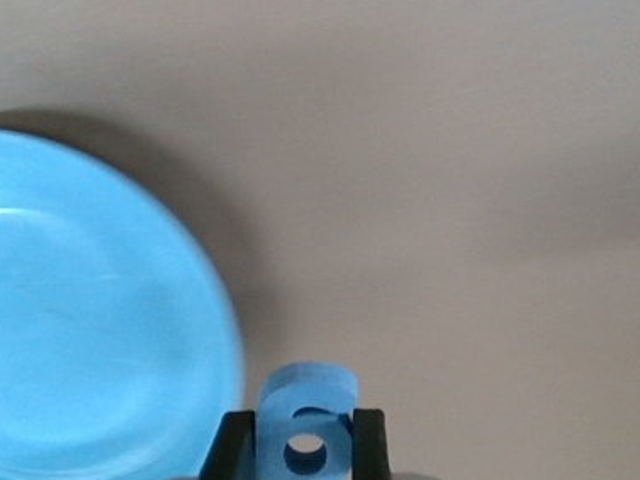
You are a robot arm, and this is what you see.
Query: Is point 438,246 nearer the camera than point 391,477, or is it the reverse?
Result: point 391,477
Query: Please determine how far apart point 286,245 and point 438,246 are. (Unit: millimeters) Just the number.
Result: 66
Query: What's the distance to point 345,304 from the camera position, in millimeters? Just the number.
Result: 293
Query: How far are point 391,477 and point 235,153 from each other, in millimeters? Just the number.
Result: 171
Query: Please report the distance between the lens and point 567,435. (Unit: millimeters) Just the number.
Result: 314
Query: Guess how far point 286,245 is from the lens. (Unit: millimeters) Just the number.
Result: 284
